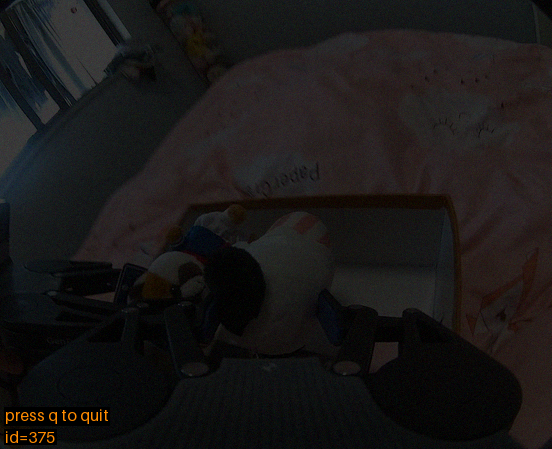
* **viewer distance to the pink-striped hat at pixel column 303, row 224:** 159 mm
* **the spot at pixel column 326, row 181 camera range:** 344 mm
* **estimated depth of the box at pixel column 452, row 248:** 167 mm
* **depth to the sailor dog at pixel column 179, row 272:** 149 mm
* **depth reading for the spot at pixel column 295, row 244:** 135 mm
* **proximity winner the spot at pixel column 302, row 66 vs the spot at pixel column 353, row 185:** the spot at pixel column 353, row 185
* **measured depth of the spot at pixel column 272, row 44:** 1597 mm
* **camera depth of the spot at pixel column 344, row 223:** 255 mm
